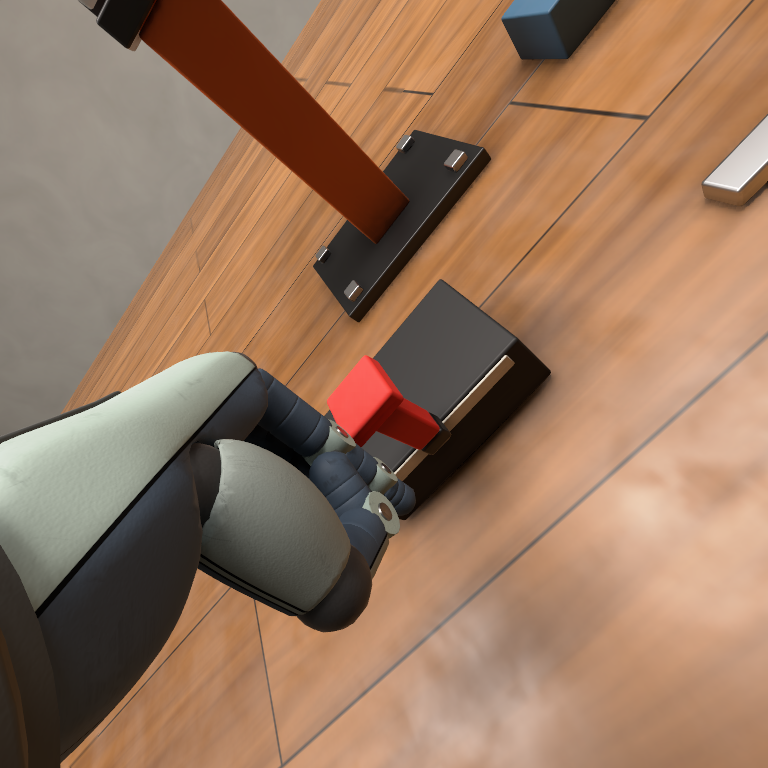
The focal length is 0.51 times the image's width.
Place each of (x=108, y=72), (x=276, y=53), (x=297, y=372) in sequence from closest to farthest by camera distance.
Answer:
1. (x=297, y=372)
2. (x=108, y=72)
3. (x=276, y=53)

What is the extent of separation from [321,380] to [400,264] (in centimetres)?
13.1

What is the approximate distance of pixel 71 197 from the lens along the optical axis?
2673 millimetres

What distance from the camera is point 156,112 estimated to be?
2597 mm

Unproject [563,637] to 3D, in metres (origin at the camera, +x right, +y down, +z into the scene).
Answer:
(0.080, 0.113, 0.181)

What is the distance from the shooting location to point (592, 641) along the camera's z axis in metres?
0.17

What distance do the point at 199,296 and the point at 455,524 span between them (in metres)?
0.73

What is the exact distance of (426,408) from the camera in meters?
0.23

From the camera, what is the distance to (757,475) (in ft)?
0.52

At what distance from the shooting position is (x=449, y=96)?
430 millimetres

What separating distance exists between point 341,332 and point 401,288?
0.253 feet

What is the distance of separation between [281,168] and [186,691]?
2.524ft

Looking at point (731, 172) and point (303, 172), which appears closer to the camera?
point (731, 172)

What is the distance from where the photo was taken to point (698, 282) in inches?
7.81

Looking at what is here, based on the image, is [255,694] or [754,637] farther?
[255,694]

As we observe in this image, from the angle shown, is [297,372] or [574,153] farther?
[297,372]

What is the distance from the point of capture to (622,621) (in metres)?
0.17

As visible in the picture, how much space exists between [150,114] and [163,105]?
0.331 ft

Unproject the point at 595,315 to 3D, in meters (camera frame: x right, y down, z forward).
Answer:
(0.118, -0.038, 0.228)

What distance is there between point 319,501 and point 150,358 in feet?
3.04

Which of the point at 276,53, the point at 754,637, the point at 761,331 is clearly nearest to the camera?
the point at 754,637

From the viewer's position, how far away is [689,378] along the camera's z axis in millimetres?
186

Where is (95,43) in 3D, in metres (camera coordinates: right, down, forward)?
(-1.650, -1.947, 2.324)
